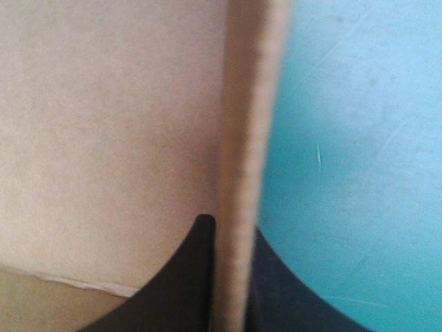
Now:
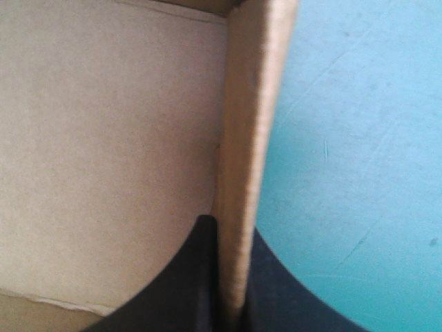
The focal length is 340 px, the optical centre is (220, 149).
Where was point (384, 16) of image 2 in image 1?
out of view
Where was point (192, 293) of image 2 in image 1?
on the gripper
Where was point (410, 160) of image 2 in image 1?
[420, 168]
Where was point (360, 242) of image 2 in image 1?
[362, 260]
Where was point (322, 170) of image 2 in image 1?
[316, 179]
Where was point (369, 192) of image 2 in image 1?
[372, 204]
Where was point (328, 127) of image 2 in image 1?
[320, 130]
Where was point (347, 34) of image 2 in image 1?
[340, 20]
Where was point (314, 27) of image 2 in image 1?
[300, 13]
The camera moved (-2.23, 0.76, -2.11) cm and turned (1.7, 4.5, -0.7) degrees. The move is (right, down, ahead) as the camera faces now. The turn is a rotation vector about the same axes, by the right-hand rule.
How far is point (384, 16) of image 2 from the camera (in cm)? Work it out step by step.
In image 1: out of view, so can't triangulate
Depth ≈ 15.7 cm
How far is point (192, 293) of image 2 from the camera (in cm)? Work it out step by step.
In image 1: it moves with the camera, so can't triangulate
Depth ≈ 7.2 cm
